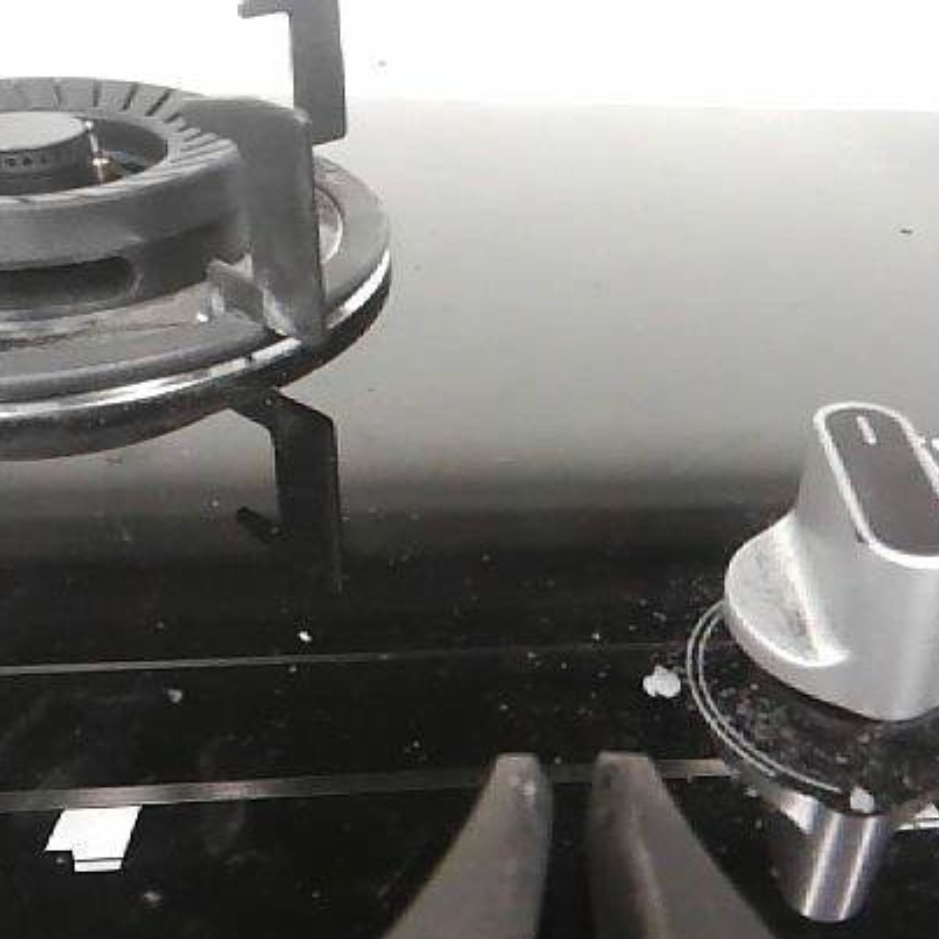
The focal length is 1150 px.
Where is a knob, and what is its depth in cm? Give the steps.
Position in the image: (856, 599)
Endpoints: (812, 696), (938, 476)
Span in pixels = √((938 - 812)² + (696 - 476)²) = 254 px
Physical span ≈ 3.8 cm
Distance from the camera = focal length · physical span / span in pixels = 1150 · 3.8 / 254 = 17.2 cm
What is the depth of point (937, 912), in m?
0.156
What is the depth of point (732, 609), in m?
0.184
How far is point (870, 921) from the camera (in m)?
0.155
